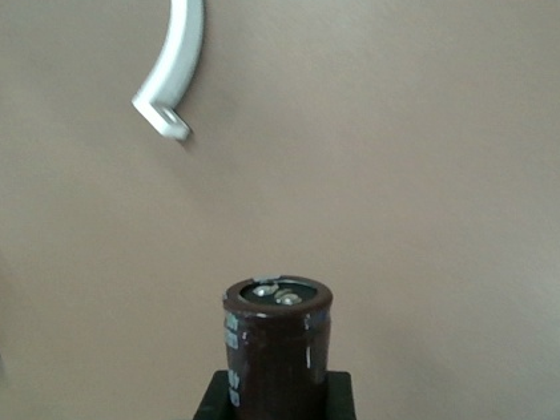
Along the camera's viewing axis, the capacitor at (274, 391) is 12.9 cm out.
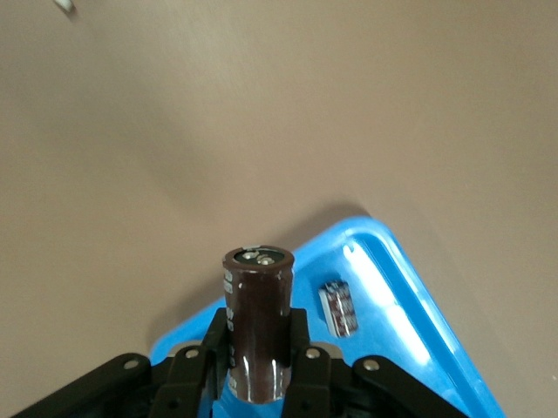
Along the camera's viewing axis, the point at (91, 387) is 9.8 cm out.
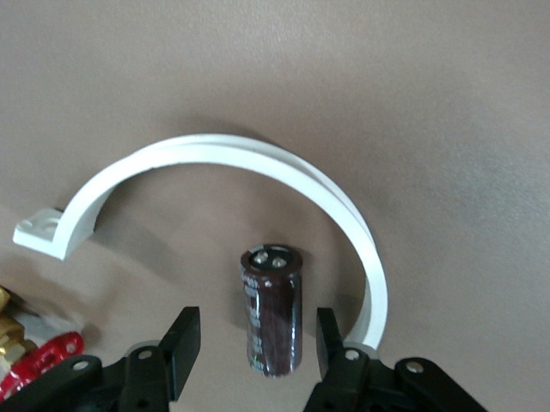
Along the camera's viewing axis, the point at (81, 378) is 10.0 cm out.
